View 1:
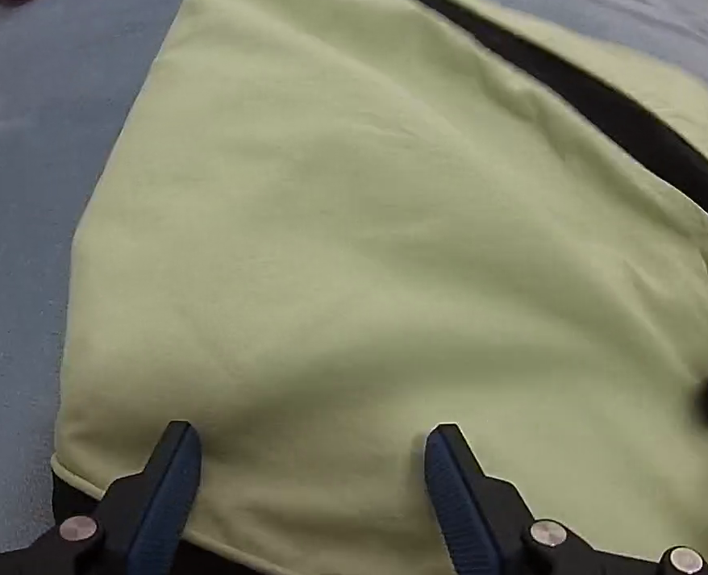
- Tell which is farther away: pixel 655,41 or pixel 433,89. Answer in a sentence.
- Comparing pixel 655,41 with pixel 433,89, the object at greater depth is pixel 655,41.
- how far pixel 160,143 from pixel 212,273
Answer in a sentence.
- The distance of pixel 160,143 from pixel 212,273 is about 58 mm.
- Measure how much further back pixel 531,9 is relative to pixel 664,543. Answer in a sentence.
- Subtracting the depth of pixel 664,543 from that of pixel 531,9 gives 260 mm.
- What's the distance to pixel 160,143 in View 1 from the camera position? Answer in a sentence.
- Pixel 160,143 in View 1 appears at a camera distance of 155 mm.
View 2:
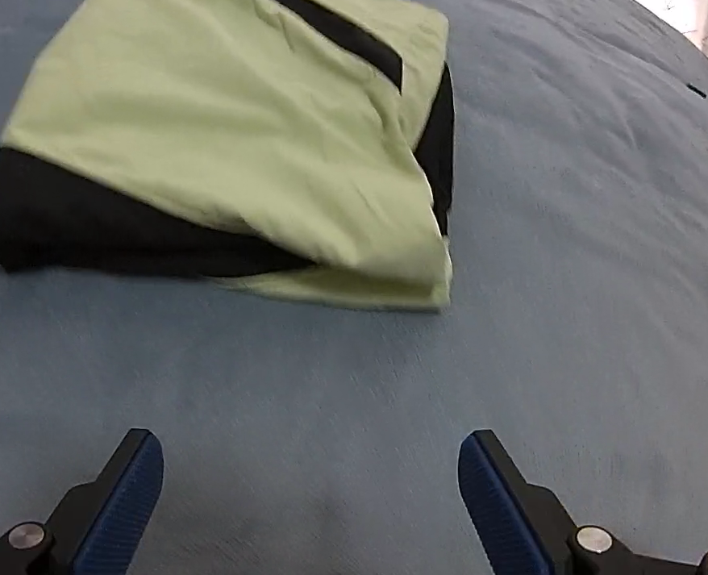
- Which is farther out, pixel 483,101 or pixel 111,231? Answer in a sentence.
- Between pixel 483,101 and pixel 111,231, the object deeper in the scene is pixel 483,101.
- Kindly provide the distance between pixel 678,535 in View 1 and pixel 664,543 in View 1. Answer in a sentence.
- The distance from pixel 678,535 in View 1 to pixel 664,543 in View 1 is 8 mm.
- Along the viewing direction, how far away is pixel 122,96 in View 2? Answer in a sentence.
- By my estimate, pixel 122,96 in View 2 is 257 mm from the camera.
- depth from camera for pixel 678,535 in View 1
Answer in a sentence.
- Pixel 678,535 in View 1 sits 129 mm from the camera.
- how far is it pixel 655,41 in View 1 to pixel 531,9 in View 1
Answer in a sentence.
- The 3D distance between pixel 655,41 in View 1 and pixel 531,9 in View 1 comes to 164 mm.
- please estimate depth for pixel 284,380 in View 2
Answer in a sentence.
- Relative to the camera, pixel 284,380 in View 2 sits at a depth of 247 mm.
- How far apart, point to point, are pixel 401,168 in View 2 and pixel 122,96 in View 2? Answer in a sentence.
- The distance separating pixel 401,168 in View 2 and pixel 122,96 in View 2 is roughly 171 mm.
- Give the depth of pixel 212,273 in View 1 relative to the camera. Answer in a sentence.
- The camera sees pixel 212,273 in View 1 at a depth of 130 mm.
